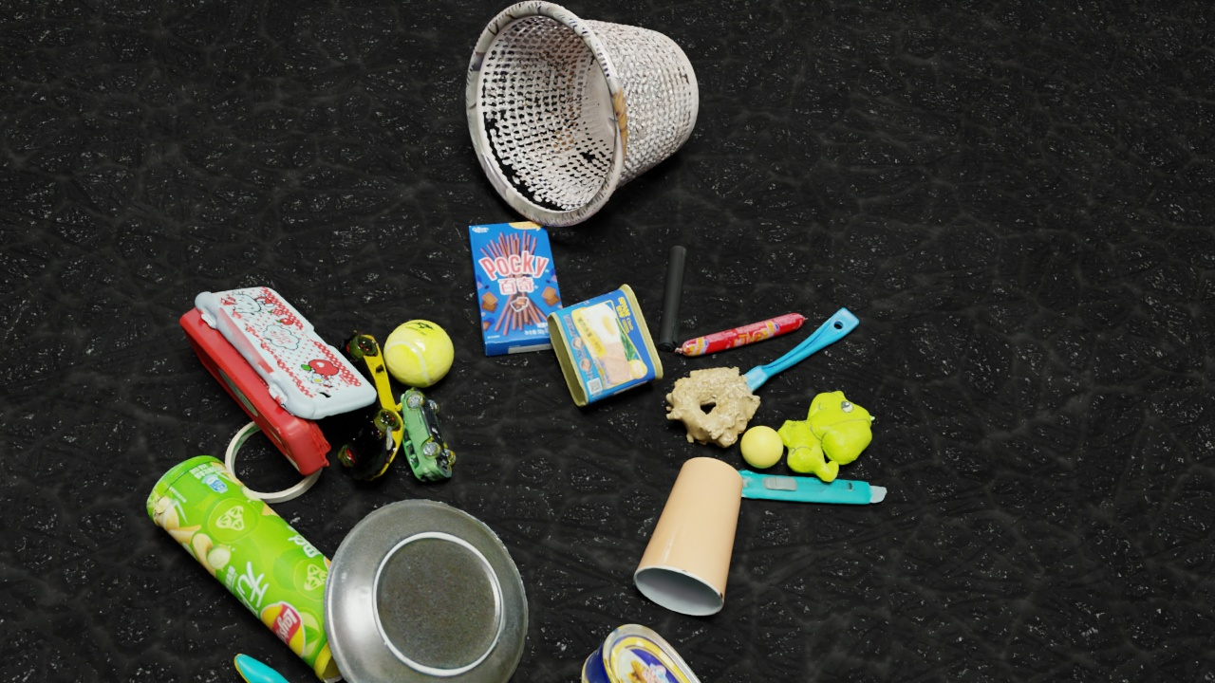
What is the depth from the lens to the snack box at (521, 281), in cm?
92.2
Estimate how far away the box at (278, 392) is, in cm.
79.1
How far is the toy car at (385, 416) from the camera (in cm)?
80.7
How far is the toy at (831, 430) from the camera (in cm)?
85.6
